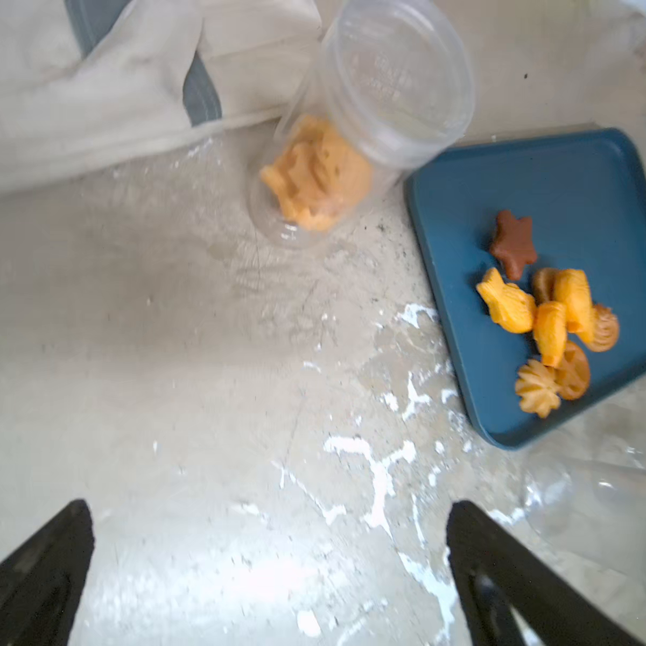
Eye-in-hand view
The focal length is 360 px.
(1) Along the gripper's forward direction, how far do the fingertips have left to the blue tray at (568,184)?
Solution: About 30 cm along the axis.
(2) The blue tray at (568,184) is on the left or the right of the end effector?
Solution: The blue tray at (568,184)? right.
